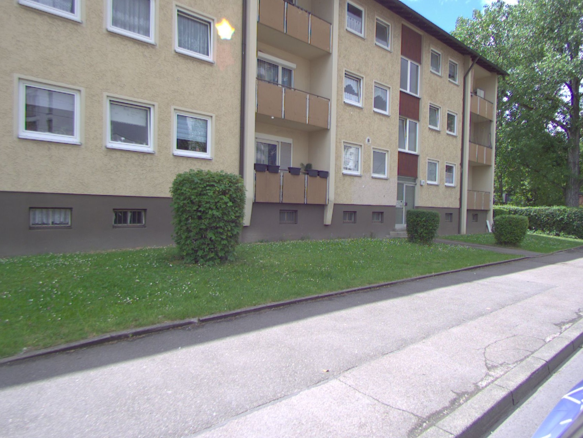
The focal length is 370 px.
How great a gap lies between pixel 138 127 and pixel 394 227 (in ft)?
37.9

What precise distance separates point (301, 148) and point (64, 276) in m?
10.2

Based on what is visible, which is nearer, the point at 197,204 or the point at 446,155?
the point at 197,204

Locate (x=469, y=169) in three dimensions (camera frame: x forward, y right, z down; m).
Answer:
(23.89, 11.49, -3.09)

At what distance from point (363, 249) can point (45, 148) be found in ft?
27.5

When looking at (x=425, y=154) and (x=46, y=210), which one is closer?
(x=46, y=210)

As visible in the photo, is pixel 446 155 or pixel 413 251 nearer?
pixel 413 251

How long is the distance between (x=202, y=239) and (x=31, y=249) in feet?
13.6

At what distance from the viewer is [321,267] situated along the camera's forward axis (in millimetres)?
7633

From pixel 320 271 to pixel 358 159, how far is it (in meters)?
9.19

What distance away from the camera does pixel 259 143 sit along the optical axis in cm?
1342

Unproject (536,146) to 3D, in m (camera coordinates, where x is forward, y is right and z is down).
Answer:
(32.17, 21.26, -6.08)

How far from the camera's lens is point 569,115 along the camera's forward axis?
32.8 m

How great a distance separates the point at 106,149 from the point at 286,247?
5148 millimetres

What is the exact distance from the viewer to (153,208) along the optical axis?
383 inches

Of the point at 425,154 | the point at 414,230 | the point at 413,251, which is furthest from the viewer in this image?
the point at 425,154

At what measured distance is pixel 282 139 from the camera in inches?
542

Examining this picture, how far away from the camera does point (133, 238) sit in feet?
30.9

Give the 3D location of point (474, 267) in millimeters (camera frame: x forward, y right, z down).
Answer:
(9319, 4596, 1181)

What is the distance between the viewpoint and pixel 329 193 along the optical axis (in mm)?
13836

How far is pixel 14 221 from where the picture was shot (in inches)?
307

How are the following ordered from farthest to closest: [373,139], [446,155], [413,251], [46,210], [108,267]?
[446,155]
[373,139]
[413,251]
[46,210]
[108,267]

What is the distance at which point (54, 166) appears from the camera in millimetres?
8224
